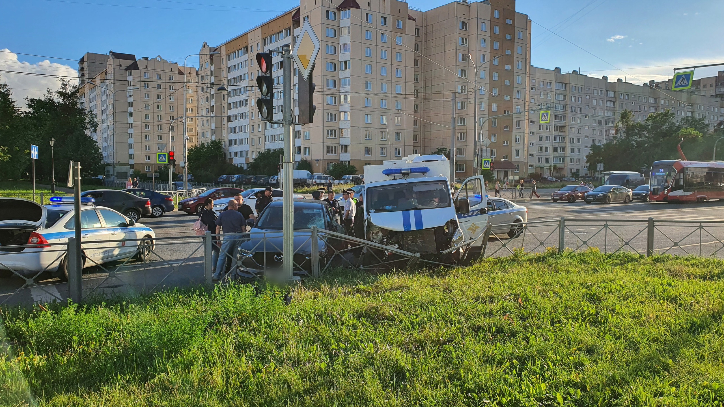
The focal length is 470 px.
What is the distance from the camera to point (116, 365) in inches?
174

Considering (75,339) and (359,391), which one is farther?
(75,339)

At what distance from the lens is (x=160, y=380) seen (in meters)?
4.11

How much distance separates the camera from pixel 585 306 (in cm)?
579

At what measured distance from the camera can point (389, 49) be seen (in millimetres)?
64312

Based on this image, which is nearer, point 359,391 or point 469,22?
point 359,391

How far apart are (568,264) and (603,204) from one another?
92.9ft

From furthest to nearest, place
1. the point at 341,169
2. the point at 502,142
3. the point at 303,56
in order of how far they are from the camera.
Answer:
the point at 502,142 → the point at 341,169 → the point at 303,56

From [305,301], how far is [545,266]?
488 centimetres

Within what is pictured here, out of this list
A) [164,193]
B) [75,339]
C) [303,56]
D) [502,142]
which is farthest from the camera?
[502,142]

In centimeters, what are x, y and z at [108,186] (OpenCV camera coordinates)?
(-2643, -173, 4875)

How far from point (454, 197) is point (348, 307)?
640 cm

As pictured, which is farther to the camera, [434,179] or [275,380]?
[434,179]

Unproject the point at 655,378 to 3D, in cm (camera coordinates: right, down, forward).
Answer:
(243, 145, 387)

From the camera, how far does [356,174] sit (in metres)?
60.9

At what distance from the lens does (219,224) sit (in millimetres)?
9055

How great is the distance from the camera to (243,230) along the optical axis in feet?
29.2

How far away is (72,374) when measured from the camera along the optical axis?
4.23m

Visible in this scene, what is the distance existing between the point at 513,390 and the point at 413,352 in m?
1.15

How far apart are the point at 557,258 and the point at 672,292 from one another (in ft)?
10.4

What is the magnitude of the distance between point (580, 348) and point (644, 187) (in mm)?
38678

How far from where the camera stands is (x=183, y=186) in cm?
3616

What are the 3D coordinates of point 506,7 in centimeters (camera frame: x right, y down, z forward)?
(2194, -2964, 7069)
